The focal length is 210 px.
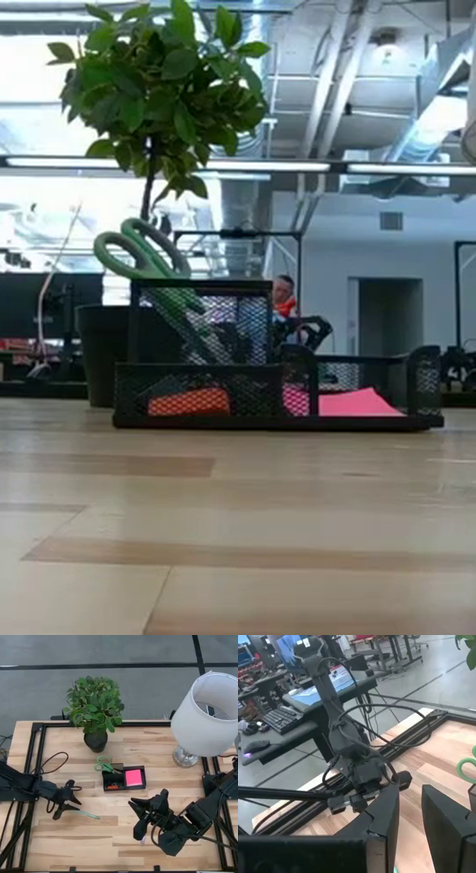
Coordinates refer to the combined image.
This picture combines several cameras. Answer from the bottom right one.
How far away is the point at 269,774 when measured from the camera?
2900 millimetres

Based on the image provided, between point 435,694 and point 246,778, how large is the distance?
2.969 m

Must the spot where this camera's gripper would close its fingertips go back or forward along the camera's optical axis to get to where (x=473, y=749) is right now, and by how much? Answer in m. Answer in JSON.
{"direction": "forward", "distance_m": 0.242}

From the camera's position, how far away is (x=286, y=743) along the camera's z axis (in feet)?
3.375

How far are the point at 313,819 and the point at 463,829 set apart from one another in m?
0.593

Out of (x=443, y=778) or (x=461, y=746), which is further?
(x=461, y=746)

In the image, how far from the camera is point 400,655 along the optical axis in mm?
5065

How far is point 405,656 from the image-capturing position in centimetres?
519.3

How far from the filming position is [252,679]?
13.160 ft

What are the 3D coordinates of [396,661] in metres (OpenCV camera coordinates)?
(0.948, -2.219, 5.047)

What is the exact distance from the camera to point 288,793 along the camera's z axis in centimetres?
56.5

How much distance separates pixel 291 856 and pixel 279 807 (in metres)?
0.712

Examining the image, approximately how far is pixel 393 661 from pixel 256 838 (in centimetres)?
574.1

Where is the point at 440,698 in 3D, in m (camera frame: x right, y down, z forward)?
(1.236, -0.824, 3.054)

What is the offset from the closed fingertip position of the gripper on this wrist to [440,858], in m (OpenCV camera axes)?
(0.003, 0.019, -0.032)

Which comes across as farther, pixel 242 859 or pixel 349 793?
pixel 349 793

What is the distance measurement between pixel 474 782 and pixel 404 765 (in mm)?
302

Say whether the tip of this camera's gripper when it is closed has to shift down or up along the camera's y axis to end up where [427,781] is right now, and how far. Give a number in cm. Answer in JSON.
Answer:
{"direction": "down", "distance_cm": 5.5}

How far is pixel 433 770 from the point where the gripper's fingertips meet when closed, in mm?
504

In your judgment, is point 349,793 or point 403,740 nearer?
point 349,793

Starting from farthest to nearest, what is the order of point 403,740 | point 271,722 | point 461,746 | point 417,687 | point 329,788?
point 417,687, point 271,722, point 403,740, point 329,788, point 461,746

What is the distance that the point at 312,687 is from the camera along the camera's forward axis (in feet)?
4.413

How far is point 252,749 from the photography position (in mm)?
1040

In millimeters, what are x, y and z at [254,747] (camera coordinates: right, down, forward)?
(-450, -28, 1040)

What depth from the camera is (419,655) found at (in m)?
4.981

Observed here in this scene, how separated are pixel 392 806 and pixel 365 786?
0.376 meters

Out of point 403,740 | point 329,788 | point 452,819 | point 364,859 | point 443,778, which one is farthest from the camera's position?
point 403,740
